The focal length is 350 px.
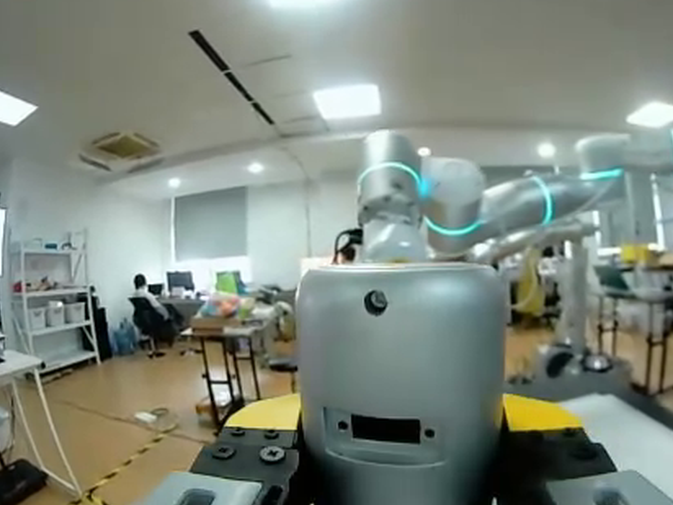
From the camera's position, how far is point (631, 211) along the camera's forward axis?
3.404 m

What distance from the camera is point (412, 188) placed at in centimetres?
49.6

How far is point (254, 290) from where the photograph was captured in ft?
15.877

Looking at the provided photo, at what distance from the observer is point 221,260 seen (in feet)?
16.340

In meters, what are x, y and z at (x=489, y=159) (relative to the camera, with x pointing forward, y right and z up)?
(4.621, 2.212, 1.397)

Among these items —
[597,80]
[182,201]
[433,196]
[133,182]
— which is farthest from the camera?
[182,201]

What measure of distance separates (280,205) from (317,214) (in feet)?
1.912

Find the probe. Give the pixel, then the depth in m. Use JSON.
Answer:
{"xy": [404, 450], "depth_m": 0.069}

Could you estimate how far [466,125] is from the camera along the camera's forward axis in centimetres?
371.8

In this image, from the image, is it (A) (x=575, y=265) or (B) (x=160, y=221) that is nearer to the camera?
(A) (x=575, y=265)

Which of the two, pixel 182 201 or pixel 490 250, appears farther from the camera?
pixel 182 201

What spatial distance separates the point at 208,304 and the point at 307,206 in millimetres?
2900

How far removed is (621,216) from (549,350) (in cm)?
297.7

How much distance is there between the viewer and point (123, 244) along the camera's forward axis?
15.117 feet

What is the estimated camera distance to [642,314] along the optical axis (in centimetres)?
253.6

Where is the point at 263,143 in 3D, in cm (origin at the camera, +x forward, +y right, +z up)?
(404.2, -92.8, 131.5)

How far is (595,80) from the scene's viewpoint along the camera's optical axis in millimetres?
2307

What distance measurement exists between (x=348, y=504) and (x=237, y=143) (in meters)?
4.394
